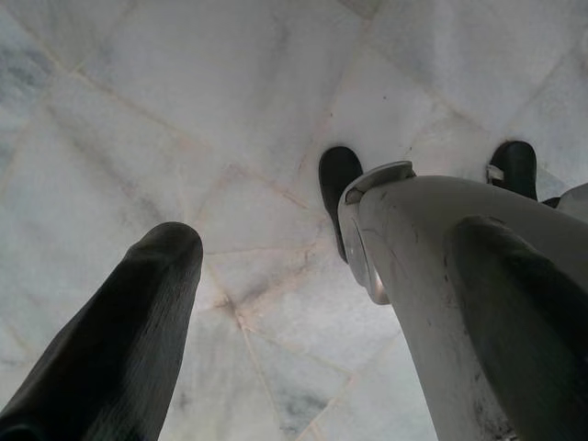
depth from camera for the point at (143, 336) 0.063 metres
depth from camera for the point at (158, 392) 0.071 metres
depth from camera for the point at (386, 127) 0.544 metres
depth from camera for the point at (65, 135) 0.549 metres
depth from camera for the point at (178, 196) 0.566 metres
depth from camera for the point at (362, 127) 0.544 metres
